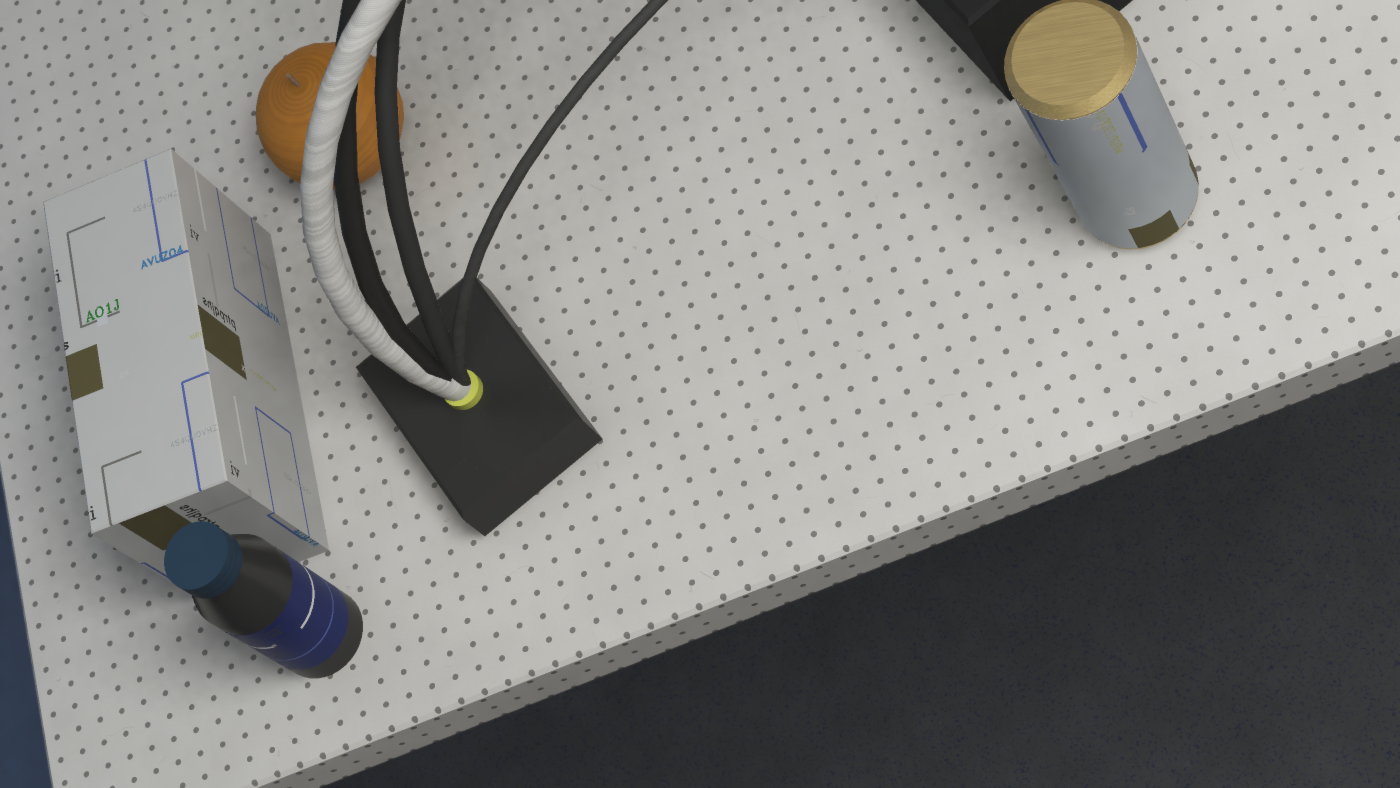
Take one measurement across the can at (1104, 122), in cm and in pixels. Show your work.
Actual size ≈ 5.2 cm
Endpoints: (1044, 153), (1161, 94)
Apparent size = √((1161 - 1044)² + (153 - 94)²) = 131 px
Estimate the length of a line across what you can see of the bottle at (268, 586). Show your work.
Actual size ≈ 4.1 cm
Endpoints: (236, 638), (288, 556)
Apparent size = √((288 - 236)² + (638 - 556)²) = 97 px
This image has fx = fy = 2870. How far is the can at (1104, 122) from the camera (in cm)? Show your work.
Distance from the camera = focal length × actual size / apparent size = 2870 × 5.2 / 131 = 113.9 cm
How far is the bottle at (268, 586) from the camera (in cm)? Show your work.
Distance from the camera = focal length × actual size / apparent size = 2870 × 4.1 / 97 = 121.3 cm
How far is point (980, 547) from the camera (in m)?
2.06
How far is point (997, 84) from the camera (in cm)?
126.9
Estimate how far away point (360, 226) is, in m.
1.21
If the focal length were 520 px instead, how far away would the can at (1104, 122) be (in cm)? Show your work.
Distance from the camera = focal length × actual size / apparent size = 520 × 5.2 / 131 = 20.6 cm
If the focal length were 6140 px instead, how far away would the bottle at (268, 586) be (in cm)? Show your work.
Distance from the camera = focal length × actual size / apparent size = 6140 × 4.1 / 97 = 259.5 cm
